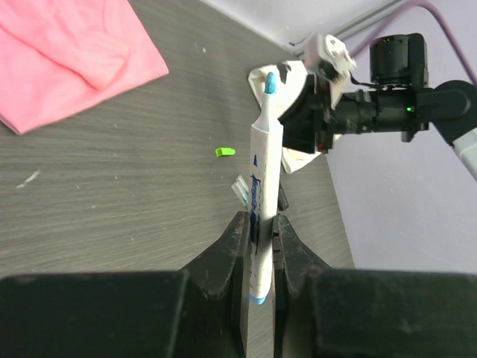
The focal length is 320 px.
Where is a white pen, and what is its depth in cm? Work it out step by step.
Position in the image: (265, 153)
Opposite edges: (251, 187), (278, 189)
Size in pixels = sqrt((278 - 251)^2 + (189 - 187)^2) = 27 px
Physical size: about 1.1 cm
Distance = focal length * physical size / size in pixels = 320 * 1.1 / 27 = 13.0 cm
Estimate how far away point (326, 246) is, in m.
0.713
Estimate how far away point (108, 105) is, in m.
0.370
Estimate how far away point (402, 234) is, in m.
0.774
